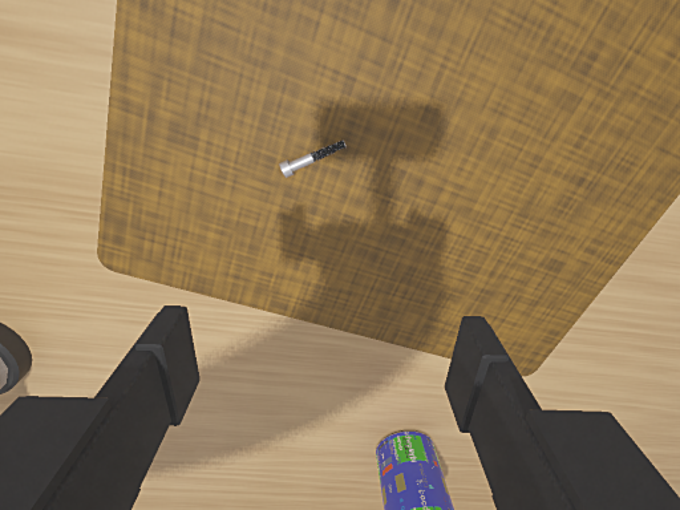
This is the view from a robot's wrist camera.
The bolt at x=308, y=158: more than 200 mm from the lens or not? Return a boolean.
true
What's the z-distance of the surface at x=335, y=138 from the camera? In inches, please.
10.7 in
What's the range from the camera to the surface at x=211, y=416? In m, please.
0.402 m
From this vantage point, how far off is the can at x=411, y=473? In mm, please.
382 mm
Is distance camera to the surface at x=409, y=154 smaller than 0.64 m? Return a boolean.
true
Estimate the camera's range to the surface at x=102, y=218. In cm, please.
28.9 cm
